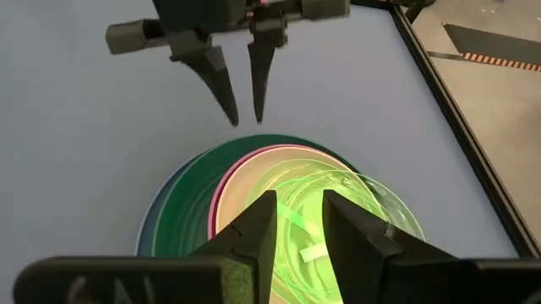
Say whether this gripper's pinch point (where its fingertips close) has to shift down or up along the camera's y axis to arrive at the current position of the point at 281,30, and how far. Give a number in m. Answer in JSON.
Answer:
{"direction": "up", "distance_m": 0.109}

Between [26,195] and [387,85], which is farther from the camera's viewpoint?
[387,85]

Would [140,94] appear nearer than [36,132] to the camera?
No

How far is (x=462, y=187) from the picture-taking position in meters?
0.40

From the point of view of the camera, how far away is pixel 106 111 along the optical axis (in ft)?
1.11

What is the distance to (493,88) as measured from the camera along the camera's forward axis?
200.4 centimetres

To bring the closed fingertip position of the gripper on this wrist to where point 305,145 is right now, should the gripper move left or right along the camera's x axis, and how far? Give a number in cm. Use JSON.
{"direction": "right", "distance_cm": 3.1}

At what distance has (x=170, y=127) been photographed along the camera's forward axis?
1.135 feet

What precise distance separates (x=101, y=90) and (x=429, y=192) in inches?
18.24

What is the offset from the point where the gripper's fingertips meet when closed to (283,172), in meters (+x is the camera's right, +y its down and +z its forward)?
(0.003, 0.002, 0.197)

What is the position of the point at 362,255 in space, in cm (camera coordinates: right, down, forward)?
(2.3, 2.6, 7.0)

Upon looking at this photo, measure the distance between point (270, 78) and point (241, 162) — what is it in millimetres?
194

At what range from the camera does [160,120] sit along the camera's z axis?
0.35 metres

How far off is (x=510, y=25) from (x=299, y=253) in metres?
3.52

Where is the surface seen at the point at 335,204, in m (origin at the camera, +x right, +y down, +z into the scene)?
(0.021, 0.017, 0.090)

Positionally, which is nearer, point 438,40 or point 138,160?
point 138,160

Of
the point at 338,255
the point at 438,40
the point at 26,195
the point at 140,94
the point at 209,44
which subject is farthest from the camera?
the point at 438,40

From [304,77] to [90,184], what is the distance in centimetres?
33.4

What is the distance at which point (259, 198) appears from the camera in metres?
0.10

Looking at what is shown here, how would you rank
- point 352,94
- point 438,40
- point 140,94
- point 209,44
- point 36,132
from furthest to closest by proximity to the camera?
point 438,40, point 352,94, point 140,94, point 36,132, point 209,44

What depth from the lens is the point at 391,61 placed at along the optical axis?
1.741 feet

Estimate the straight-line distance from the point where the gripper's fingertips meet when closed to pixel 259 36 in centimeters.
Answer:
14.5

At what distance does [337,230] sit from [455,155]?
440mm

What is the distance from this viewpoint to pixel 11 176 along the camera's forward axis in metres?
0.28

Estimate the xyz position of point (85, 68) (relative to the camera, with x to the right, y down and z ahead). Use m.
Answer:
(-0.251, -0.115, 0.367)

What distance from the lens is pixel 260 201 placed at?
94mm

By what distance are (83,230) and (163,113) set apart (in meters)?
0.16
